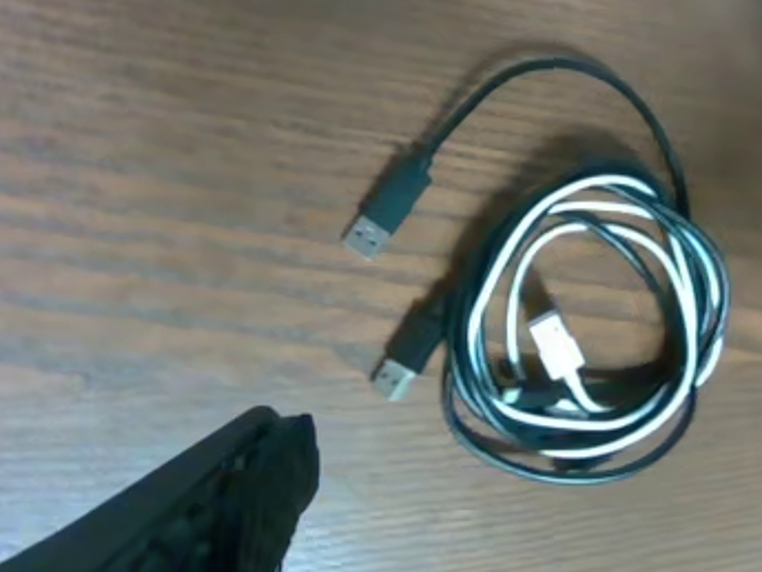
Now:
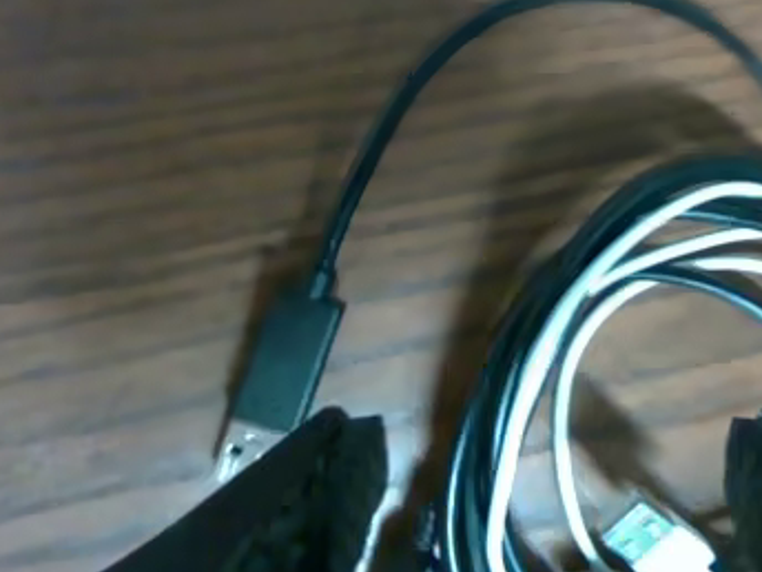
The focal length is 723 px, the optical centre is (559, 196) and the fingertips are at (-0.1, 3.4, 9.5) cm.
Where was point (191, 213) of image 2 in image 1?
[367, 114]
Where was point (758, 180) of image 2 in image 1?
[645, 183]
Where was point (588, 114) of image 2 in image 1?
[569, 131]
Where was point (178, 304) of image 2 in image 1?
[348, 154]
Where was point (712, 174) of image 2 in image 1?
[621, 170]
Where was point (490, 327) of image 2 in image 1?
[494, 220]
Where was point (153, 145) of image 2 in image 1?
[359, 76]
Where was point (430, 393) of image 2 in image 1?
[454, 245]
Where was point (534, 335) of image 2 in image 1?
[514, 224]
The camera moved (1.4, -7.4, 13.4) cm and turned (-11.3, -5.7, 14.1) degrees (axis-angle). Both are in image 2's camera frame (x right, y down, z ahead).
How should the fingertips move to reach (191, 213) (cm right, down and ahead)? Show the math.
Same point in image 1: (367, 114)
Lens distortion: small
Without the rotation = (367, 114) rotated by (11.3, 5.7, -14.1) degrees = (404, 11)
Parallax in x = 404 - 191 = 213 px
Pixels from centre = 404 - 559 = -155 px
Depth = (focal length * move right - pixels from centre * move ahead) / parallax = (723 * 1.4 - (-155) * 13.4) / 213 = (1012.2 - (-2077)) / 213 = 3089.2 / 213 = 14.5 cm
Right of the camera = (x - centre x) * depth / focal length = (191 - 559) * 14.5 / 723 = -7.4 cm
Down from the camera = (y - centre y) * depth / focal length = (213 - 196) * 14.5 / 723 = 0.3 cm
From the fingertips = (right, down, depth) - fingertips = (-7.4, 0.3, 14.5) - (-0.1, 3.4, 9.5) = (-7.3, -3.1, 5.0) cm
Between the fingers? no
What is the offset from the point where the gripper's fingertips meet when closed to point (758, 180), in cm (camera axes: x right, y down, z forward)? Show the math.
Same point in image 1: (645, 183)
Lens distortion: small
Without the rotation = (645, 183) rotated by (11.3, 5.7, -14.1) degrees = (698, 7)
Parallax in y = 7 - 180 = -173 px
Pixels from centre = 7 - 196 = -189 px
Depth = (focal length * move down - pixels from centre * move ahead) / parallax = (723 * (-7.4) - (-189) * 13.4) / (-173) = (-5350.2 - (-2532.6)) / (-173) = -2817.6 / (-173) = 16.3 cm
Right of the camera = (x - centre x) * depth / focal length = (758 - 559) * 16.3 / 723 = 4.5 cm
Down from the camera = (y - centre y) * depth / focal length = (180 - 196) * 16.3 / 723 = -0.4 cm
From the fingertips = (right, down, depth) - fingertips = (4.5, -0.4, 16.3) - (-0.1, 3.4, 9.5) = (4.6, -3.8, 6.8) cm
Between the fingers? no
